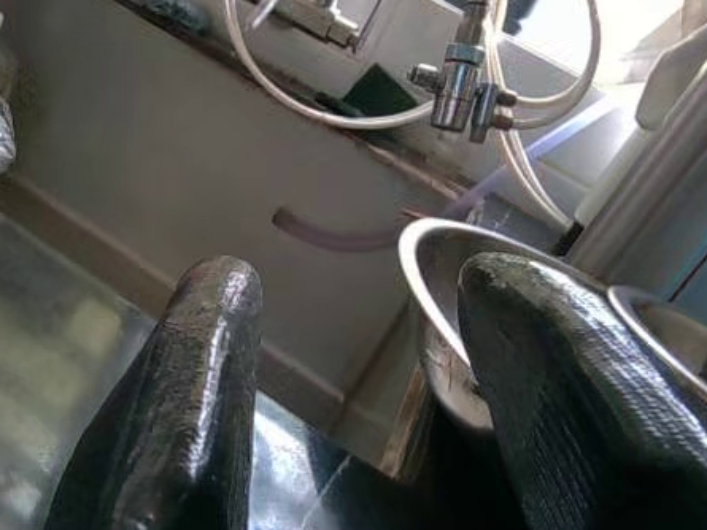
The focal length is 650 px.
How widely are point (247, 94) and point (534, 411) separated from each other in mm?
532

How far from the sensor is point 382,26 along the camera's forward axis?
22.55 inches

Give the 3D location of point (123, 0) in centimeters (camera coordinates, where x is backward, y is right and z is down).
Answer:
(-57.4, -22.0, -25.3)

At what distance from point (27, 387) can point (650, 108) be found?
1.337 ft

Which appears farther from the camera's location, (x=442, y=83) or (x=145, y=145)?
(x=145, y=145)

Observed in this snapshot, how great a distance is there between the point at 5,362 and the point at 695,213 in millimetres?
301

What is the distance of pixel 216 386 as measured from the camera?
66 mm

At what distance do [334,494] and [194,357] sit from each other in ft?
0.280

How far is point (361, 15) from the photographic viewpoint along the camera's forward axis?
56.3 centimetres

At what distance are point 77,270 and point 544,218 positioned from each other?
0.420 meters

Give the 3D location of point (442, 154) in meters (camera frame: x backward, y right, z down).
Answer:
(-0.565, 0.076, -0.098)

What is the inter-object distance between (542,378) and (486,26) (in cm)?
36.6

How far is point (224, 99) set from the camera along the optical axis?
22.57 inches

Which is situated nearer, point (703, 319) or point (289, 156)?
point (703, 319)

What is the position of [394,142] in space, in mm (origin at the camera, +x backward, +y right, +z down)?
(-556, 34, -108)

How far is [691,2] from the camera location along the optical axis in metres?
0.451

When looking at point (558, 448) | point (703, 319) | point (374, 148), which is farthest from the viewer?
point (374, 148)

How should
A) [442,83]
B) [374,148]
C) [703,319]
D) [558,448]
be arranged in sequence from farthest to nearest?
[374,148] → [442,83] → [703,319] → [558,448]

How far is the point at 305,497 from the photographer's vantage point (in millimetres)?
137

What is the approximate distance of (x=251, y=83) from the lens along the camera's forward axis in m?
0.563

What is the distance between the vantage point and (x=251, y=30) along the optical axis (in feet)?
1.899

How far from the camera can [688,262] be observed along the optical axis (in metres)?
0.313

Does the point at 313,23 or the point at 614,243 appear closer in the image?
the point at 614,243
